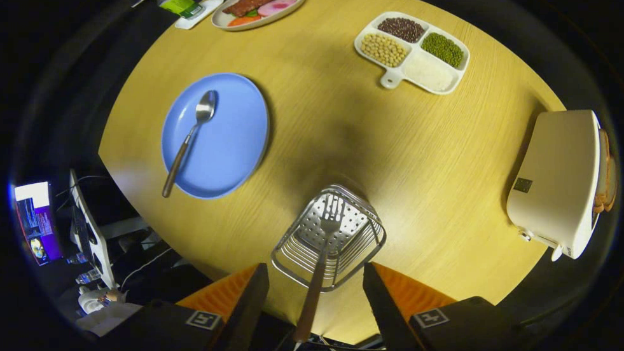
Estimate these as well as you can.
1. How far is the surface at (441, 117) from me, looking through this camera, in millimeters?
Looks like 234 mm.
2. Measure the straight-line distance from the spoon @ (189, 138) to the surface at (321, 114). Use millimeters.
Roughly 203 mm.
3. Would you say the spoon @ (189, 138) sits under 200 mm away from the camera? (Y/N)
N
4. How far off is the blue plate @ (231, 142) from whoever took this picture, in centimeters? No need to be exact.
28 cm or so.
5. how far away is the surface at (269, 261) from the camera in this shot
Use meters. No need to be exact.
It's about 0.29 m away.
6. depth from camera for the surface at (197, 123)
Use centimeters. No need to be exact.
28 cm, roughly.
